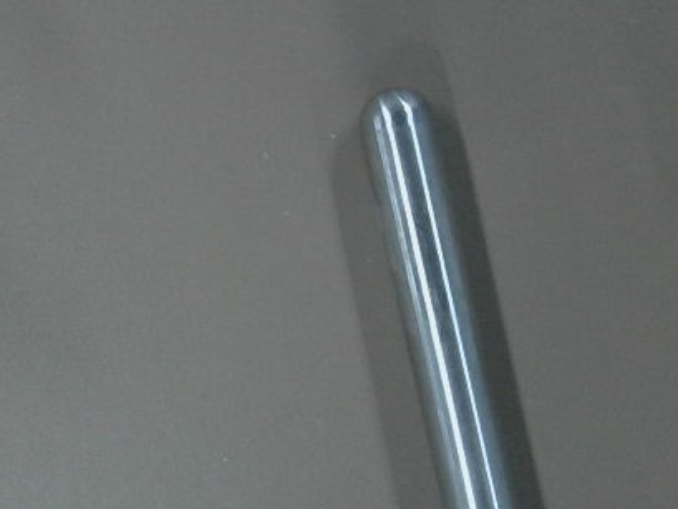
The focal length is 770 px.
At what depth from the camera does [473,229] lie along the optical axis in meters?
0.268

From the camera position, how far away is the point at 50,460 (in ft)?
0.861

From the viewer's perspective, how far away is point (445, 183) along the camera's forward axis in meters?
0.254

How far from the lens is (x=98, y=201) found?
0.255 m

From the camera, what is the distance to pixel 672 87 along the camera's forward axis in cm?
27.0

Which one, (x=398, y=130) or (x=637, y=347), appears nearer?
(x=398, y=130)

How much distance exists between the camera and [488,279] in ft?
0.888

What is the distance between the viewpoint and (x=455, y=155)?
0.870 ft

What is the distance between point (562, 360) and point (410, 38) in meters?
0.124

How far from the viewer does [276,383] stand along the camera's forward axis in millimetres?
267

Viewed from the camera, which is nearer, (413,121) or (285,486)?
(413,121)

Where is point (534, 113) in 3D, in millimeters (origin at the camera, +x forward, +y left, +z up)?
(266, -67, 48)

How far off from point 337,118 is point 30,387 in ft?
0.454

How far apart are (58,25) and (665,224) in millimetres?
217

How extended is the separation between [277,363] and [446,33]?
126 millimetres

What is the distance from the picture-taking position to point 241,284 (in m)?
0.262

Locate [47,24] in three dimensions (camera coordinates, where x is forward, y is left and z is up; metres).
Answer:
(0.248, 0.096, 0.076)

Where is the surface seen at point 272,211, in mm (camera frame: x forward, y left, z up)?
(261, 23, 15)

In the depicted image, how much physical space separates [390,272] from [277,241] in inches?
1.58

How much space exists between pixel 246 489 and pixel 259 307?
0.064 m
